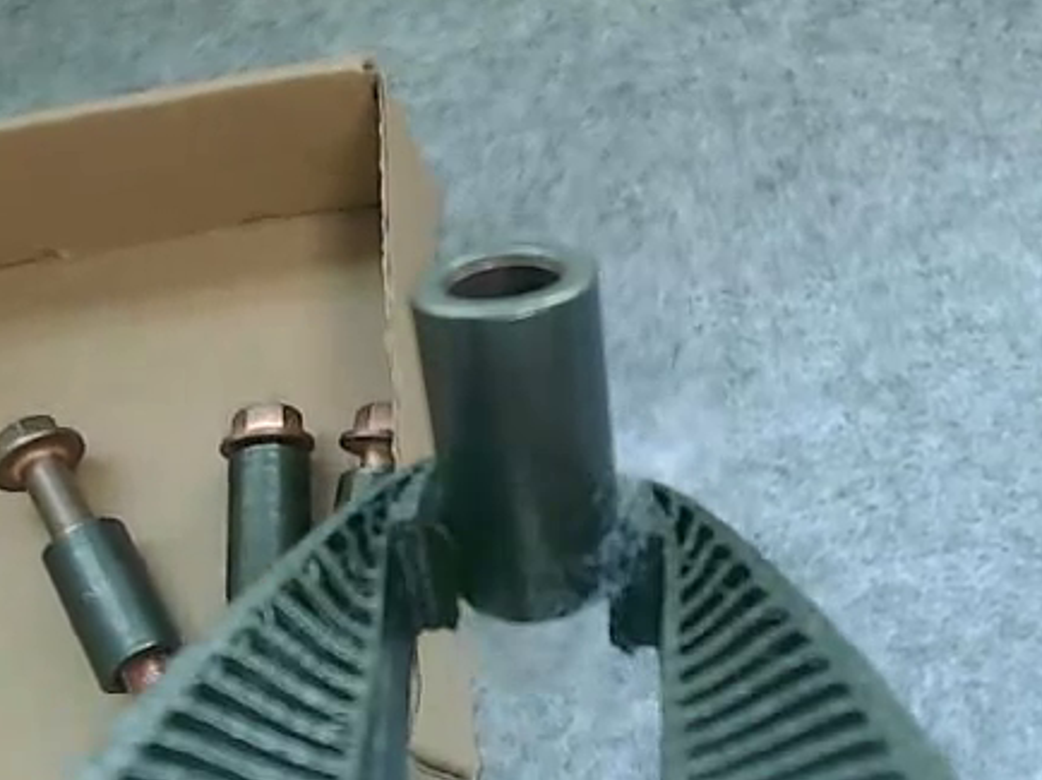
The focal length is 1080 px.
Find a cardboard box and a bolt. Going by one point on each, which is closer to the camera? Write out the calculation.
Cardboard box: pixel (133, 267), depth ~ 28.0 cm
Bolt: pixel (37, 452), depth ~ 24.0 cm
Comparison: 24.0 < 28.0
Closer: bolt
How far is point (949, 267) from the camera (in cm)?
25.4
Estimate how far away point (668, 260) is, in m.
0.264
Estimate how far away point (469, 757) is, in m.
0.205
